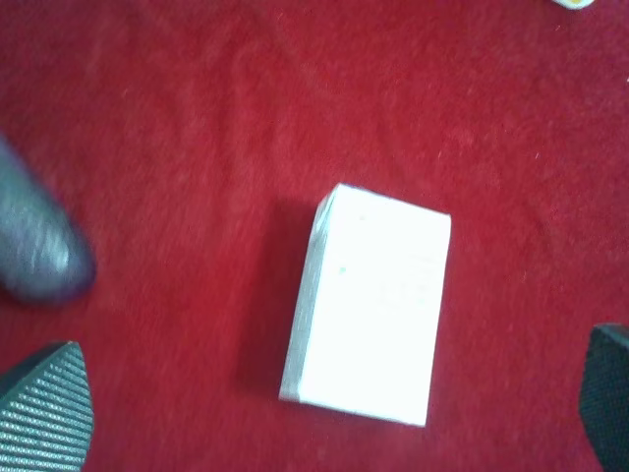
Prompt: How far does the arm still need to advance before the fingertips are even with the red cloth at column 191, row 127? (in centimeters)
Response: 22.7 centimeters

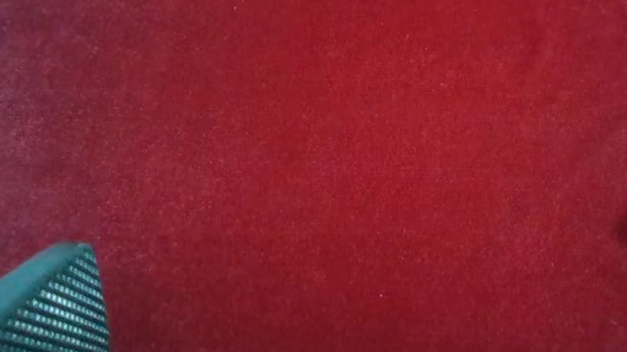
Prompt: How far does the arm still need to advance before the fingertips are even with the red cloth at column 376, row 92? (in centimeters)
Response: 31.2 centimeters

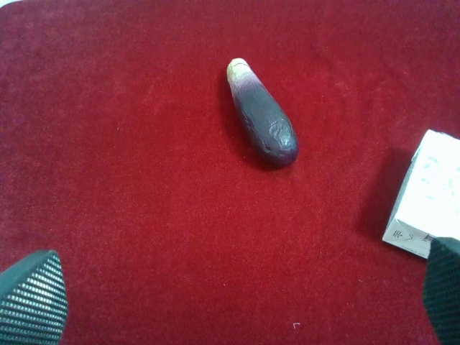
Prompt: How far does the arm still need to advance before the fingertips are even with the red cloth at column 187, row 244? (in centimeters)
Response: 23.9 centimeters

